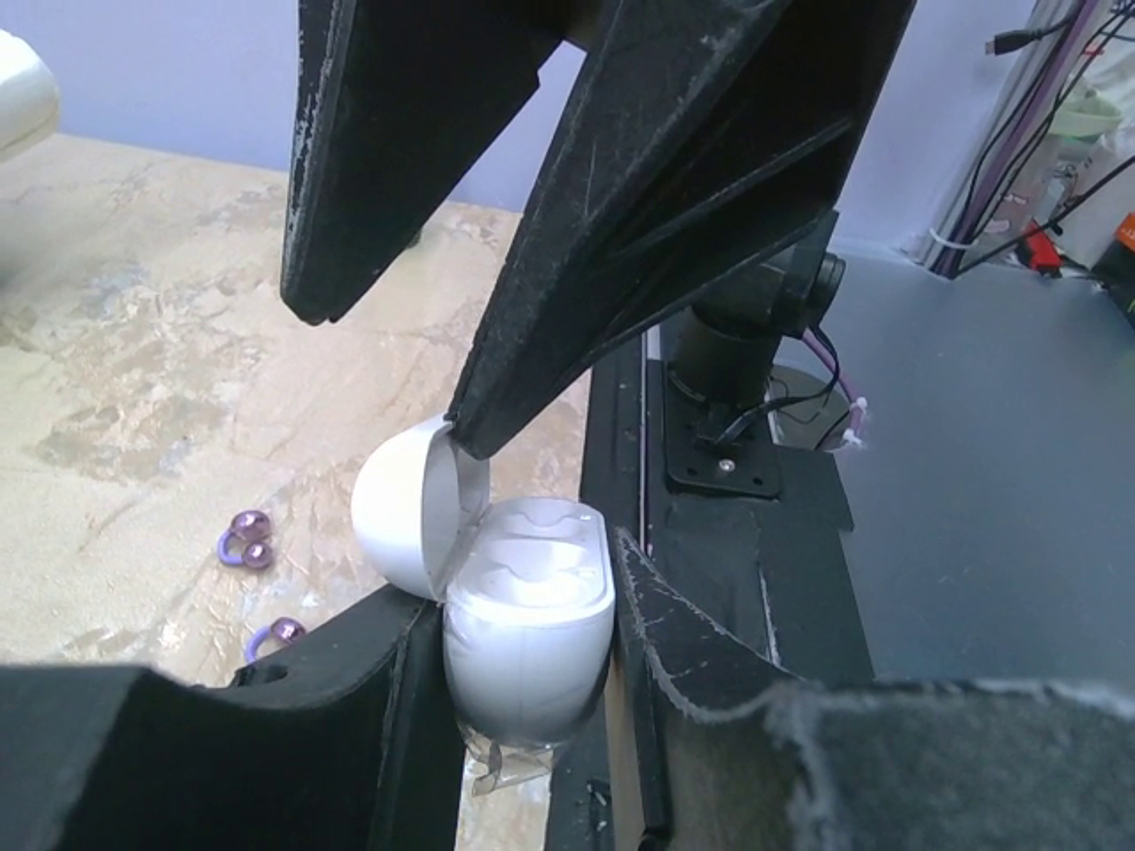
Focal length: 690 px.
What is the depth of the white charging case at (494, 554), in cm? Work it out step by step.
Actual span ≈ 5.1 cm
Opposite edges: (418, 426), (588, 713)
Span in pixels = √((588 − 418)² + (713 − 426)²) = 334 px
Depth = focal length × actual span / span in pixels = 690 × 5.1 / 334 = 10.5 cm
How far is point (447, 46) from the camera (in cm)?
11.5
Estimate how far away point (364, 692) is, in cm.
7.0
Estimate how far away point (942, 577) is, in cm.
38.7
